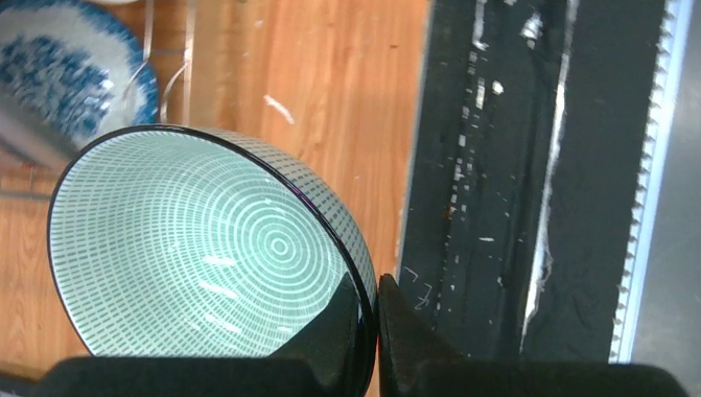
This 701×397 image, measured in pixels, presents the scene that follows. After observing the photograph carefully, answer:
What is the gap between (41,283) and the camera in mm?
452

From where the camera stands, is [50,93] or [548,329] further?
[50,93]

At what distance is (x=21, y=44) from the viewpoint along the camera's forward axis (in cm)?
32.1

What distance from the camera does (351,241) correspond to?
11.8 cm

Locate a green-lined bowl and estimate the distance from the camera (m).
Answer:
(197,244), 0.172 m

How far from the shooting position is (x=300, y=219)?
0.511 ft

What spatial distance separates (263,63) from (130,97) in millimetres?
107

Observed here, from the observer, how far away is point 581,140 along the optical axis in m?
0.288

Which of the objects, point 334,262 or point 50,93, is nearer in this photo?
point 334,262

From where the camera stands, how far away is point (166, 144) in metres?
0.135

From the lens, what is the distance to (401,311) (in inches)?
4.05

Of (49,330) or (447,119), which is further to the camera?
(49,330)

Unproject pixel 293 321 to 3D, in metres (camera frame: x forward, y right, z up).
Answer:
(0.170, -0.022, -0.047)

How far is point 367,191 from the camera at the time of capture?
13.40 inches

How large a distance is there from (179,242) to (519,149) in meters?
0.228

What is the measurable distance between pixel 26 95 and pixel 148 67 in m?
0.083

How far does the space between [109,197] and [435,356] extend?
121mm

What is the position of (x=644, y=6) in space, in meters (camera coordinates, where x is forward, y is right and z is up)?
(0.278, 0.184, 0.120)
